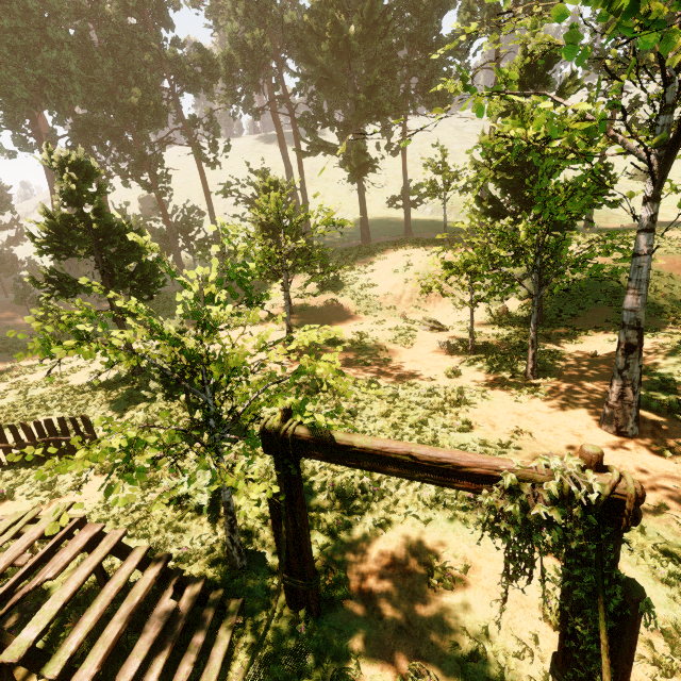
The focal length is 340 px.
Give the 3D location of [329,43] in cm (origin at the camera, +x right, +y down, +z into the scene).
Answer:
(-91, -2424, 2775)

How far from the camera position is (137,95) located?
85.0 ft

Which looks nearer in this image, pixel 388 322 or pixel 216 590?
pixel 216 590

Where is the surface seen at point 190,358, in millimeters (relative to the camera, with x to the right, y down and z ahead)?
(-2080, 244, 4738)

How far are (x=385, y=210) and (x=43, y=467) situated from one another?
167 feet

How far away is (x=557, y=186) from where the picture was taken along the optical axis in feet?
29.8

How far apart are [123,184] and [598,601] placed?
40.3m

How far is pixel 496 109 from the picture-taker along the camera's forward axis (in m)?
5.95

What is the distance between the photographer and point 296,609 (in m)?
5.49

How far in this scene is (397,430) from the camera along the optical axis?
1014 centimetres

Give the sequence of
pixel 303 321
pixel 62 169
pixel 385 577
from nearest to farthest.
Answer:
pixel 385 577, pixel 62 169, pixel 303 321

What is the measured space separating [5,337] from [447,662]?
3526 cm

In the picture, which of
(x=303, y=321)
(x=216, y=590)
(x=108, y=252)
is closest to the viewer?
(x=216, y=590)

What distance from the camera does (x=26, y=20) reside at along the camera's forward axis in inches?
915

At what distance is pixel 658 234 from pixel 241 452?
1295 inches

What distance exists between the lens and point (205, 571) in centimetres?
593

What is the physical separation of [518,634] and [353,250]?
3105cm

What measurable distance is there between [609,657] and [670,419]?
9589mm

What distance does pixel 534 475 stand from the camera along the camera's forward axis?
3105mm

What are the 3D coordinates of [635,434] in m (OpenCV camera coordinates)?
(7.86, 2.51, 9.06)

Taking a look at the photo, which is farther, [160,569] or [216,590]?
[216,590]

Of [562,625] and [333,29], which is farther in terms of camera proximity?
[333,29]

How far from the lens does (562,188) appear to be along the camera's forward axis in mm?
8812
